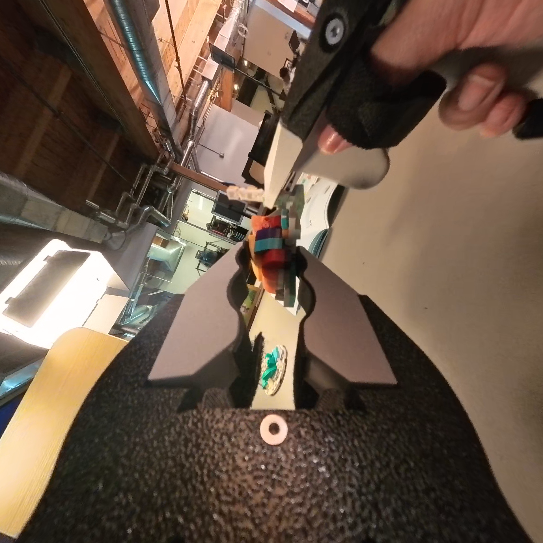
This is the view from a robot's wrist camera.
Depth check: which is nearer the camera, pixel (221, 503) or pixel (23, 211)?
pixel (221, 503)
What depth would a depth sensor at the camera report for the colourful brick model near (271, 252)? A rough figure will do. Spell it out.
one hundred twenty-three millimetres
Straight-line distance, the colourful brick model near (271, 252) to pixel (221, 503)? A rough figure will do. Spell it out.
ninety-eight millimetres
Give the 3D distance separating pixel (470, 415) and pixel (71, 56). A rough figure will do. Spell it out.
four thousand seventy-one millimetres
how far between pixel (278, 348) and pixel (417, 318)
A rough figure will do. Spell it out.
two hundred five millimetres
